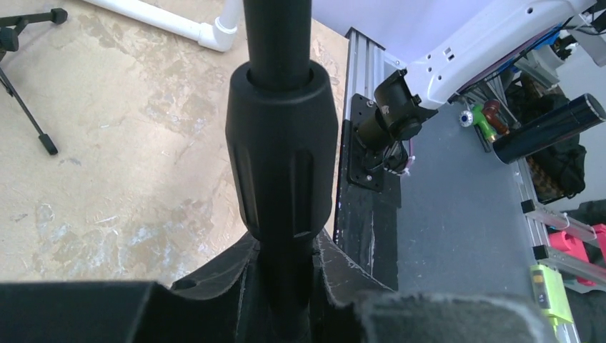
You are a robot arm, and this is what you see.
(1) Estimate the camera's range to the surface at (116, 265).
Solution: 30.9 cm
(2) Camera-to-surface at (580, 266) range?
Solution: 70.8 cm
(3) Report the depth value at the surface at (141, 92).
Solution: 39.9 cm
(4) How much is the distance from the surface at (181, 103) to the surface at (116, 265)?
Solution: 22.0 cm
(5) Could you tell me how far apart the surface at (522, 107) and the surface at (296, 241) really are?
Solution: 146.3 cm
